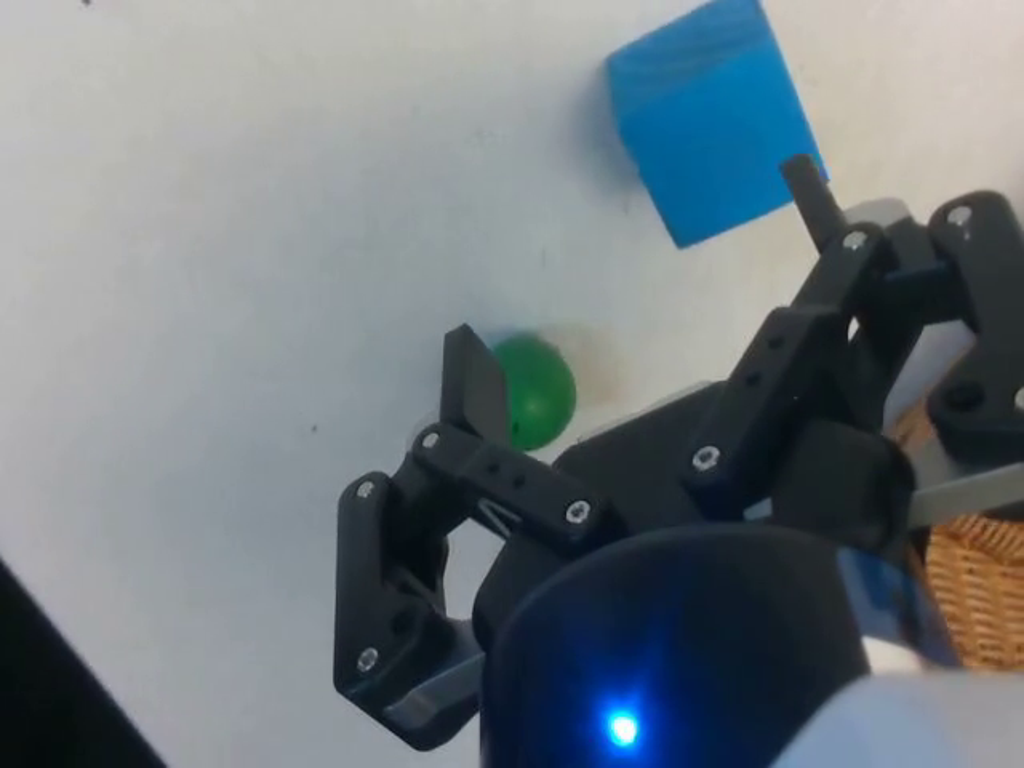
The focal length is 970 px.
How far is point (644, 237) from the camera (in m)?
0.358
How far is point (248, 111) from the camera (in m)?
0.333
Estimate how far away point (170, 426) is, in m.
0.425
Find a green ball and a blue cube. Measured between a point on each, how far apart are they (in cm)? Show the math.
Green ball: pixel (538, 376), depth ~ 36.1 cm
Blue cube: pixel (706, 103), depth ~ 27.1 cm
Gap across the image ~ 8.6 cm
Depth gap = 36.1 - 27.1 = 9.0 cm
Straight-line distance = sqrt(gap across the image**2 + depth gap**2) = sqrt(8.6**2 + 9.0**2) = 12.4 cm
